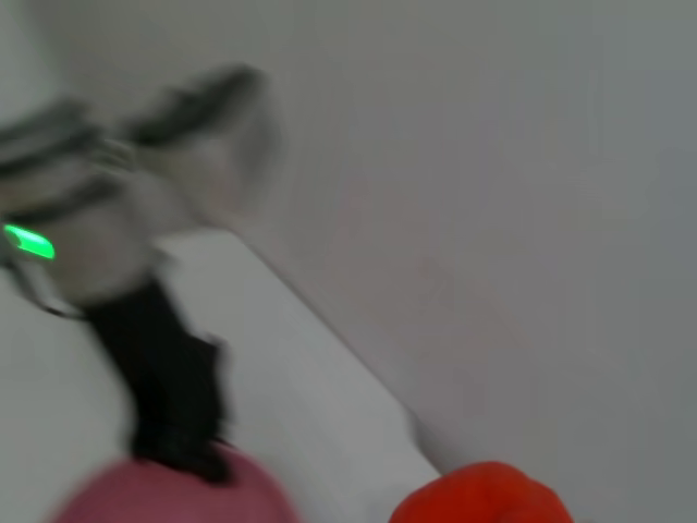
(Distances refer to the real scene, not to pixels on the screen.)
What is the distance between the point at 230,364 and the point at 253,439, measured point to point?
about 0.09 metres

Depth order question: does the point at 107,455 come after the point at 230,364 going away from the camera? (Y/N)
N

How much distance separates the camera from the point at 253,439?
about 0.56 metres

